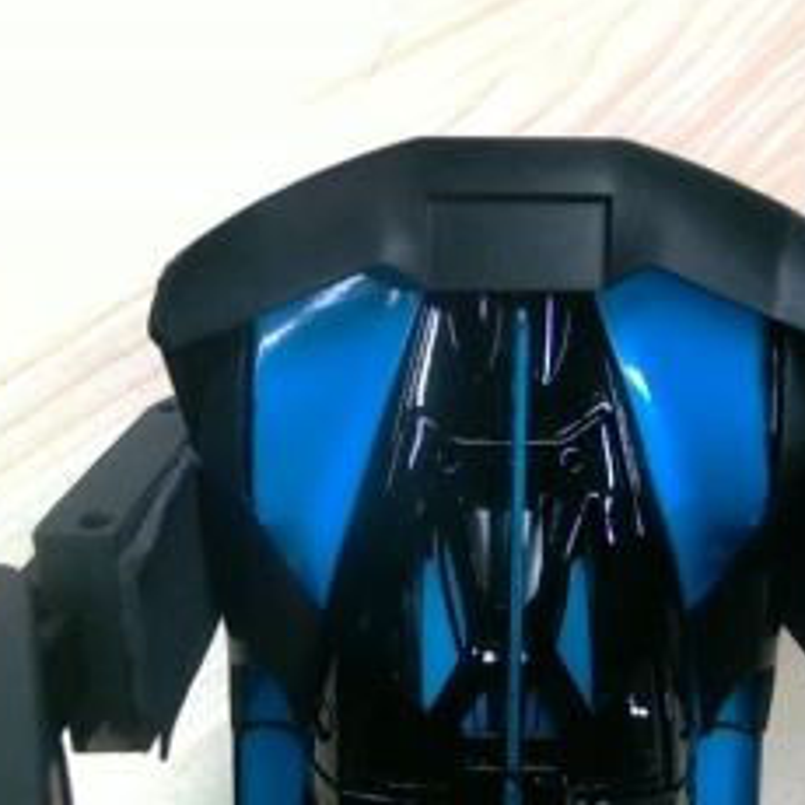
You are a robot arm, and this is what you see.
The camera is 192 mm above the table.
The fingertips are 89 mm off the table.
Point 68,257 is 0 mm above the table.
